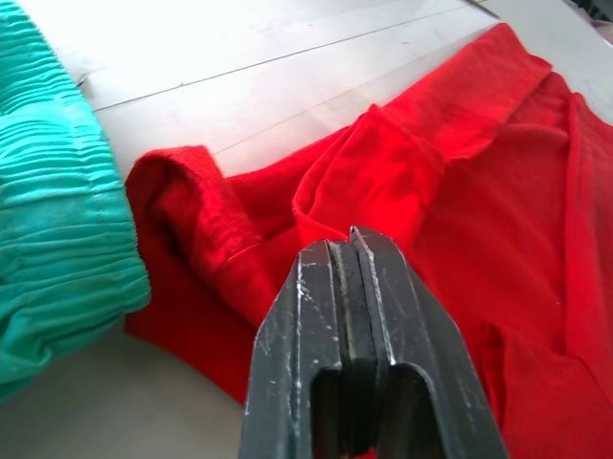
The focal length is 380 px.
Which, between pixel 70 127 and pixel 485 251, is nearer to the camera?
pixel 70 127

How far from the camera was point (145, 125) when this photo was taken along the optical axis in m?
0.157

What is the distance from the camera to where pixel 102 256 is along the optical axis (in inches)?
3.45

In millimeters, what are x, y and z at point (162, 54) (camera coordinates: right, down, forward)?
(-70, -84, 179)

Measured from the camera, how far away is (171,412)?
106mm

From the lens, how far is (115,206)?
0.298ft

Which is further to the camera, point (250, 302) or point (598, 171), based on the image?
point (598, 171)

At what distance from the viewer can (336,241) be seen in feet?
0.271

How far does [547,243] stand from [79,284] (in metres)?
0.218

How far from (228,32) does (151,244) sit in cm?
14.6

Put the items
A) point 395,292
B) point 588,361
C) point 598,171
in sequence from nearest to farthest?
1. point 395,292
2. point 588,361
3. point 598,171

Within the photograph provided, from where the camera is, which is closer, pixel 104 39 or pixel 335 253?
pixel 335 253

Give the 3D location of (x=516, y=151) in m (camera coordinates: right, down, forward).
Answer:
(0.133, -0.049, 0.237)

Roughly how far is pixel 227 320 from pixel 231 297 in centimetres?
1.0

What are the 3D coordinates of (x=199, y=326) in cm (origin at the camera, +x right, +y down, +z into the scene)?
(-3.1, 2.9, 11.0)

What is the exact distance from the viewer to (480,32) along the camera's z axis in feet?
1.114

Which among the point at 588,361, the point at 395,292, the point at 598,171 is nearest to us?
the point at 395,292

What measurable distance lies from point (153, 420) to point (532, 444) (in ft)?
0.388

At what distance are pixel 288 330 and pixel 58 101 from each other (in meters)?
0.104

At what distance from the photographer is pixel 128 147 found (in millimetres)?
151

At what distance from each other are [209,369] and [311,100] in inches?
5.97

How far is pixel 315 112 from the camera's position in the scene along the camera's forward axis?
0.203 meters

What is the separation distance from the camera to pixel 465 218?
0.612ft
